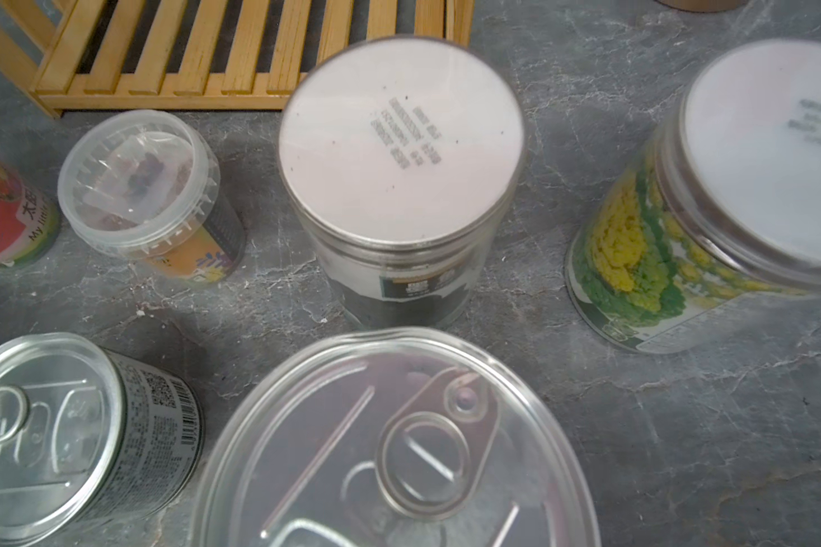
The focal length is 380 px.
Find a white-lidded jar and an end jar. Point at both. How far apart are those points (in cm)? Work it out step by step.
White-lidded jar: pixel (401, 127), depth ≈ 13.2 cm
End jar: pixel (766, 206), depth ≈ 11.6 cm
Gap in the image plane ≈ 11.7 cm
Depth gap = 13.2 − 11.6 = 1.6 cm
Straight-line distance = √(gap in the image plane² + depth gap²) = √(11.7² + 1.6²) = 11.8 cm
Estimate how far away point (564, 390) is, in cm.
19.9
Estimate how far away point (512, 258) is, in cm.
22.4
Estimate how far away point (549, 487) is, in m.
0.074
